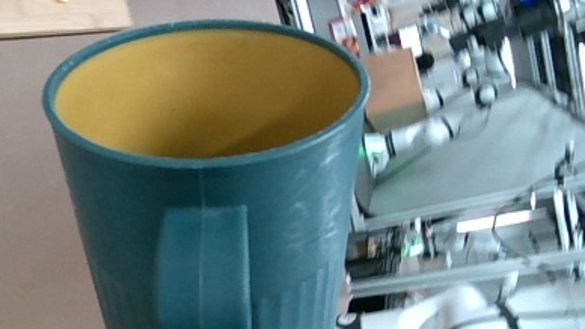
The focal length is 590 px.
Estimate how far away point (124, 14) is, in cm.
77.3
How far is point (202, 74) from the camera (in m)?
0.17
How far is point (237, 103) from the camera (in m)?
0.18
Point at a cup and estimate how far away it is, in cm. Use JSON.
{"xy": [208, 135], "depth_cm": 18.3}
